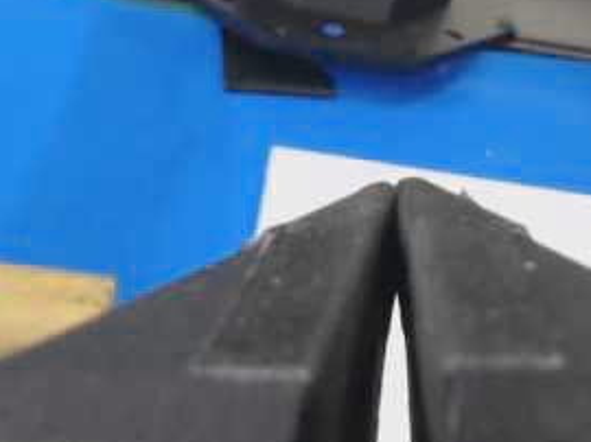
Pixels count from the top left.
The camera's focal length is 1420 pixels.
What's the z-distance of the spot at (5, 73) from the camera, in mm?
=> About 705 millimetres.
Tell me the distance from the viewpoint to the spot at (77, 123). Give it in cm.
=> About 67.6 centimetres.
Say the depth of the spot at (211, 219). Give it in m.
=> About 0.628 metres.
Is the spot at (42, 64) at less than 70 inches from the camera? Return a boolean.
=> True
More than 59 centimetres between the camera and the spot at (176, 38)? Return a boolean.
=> True
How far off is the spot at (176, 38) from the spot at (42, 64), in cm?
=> About 7.6 centimetres.
